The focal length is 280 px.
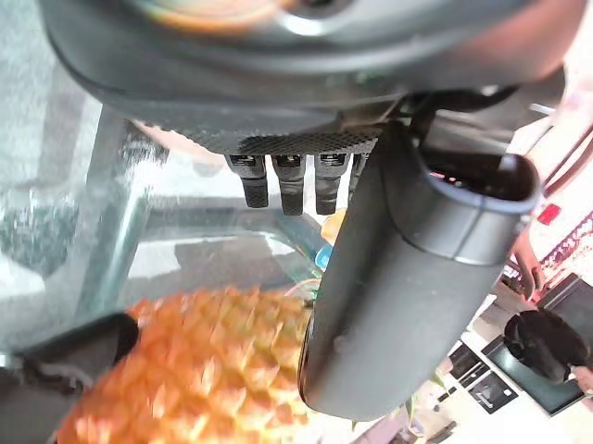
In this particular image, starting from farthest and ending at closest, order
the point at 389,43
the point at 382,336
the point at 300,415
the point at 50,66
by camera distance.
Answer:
the point at 50,66 → the point at 300,415 → the point at 382,336 → the point at 389,43

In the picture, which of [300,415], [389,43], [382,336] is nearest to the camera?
[389,43]

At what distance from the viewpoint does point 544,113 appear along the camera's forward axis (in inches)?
1.98

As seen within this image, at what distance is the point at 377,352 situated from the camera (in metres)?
0.068

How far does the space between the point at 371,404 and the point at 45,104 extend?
0.832ft

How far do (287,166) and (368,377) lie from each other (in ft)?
0.334

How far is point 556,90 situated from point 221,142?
0.080 m

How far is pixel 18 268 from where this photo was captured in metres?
0.238

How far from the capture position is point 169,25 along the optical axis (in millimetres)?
42

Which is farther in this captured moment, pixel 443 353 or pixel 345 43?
pixel 443 353

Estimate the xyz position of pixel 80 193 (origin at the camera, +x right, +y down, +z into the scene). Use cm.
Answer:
(-18.8, -3.5, 23.1)

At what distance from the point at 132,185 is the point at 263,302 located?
0.557 feet

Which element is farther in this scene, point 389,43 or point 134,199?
point 134,199

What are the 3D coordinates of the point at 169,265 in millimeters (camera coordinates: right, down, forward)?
(-172, 36, 346)

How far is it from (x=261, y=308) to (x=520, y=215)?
150mm

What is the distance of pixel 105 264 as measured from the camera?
0.943 feet

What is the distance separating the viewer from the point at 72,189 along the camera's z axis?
0.739ft

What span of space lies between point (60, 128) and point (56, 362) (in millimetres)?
181

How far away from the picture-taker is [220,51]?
0.147 feet

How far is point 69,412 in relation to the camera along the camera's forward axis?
95mm

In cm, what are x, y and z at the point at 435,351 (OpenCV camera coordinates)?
(3.0, 2.8, 6.8)

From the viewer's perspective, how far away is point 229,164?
0.125 metres

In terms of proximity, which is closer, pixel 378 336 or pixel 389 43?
pixel 389 43
